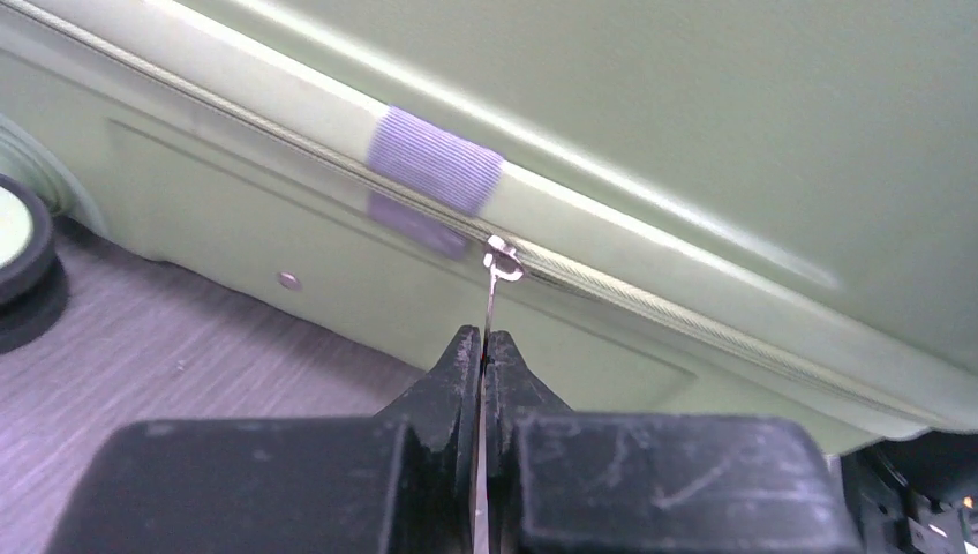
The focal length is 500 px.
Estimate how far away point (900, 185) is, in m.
0.103
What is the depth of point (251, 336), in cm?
22.6
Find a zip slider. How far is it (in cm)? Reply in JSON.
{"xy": [501, 260], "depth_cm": 13.7}
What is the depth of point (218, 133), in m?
0.143
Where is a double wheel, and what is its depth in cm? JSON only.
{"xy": [31, 271], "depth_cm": 17.0}
